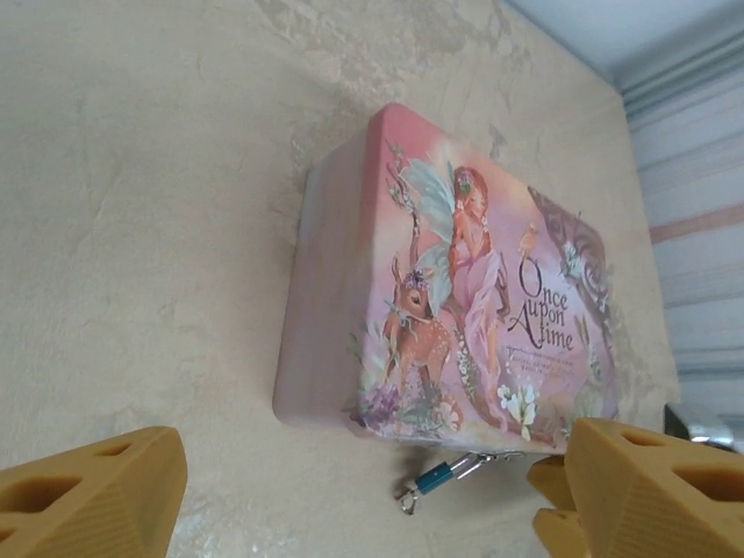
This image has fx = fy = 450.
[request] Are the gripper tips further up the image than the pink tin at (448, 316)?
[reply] Nope.
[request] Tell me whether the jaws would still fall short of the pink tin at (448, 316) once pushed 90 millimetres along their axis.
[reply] yep
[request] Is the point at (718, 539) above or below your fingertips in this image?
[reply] In the image, the point at (718, 539) is below the fingertips.
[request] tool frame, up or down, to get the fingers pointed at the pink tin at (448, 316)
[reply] Move down.
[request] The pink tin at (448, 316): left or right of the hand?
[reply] From what I can see, right.
